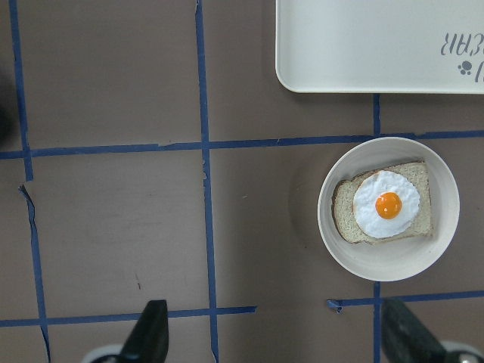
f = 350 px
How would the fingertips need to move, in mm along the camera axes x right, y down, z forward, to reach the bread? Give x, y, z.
(220, -74, 319)
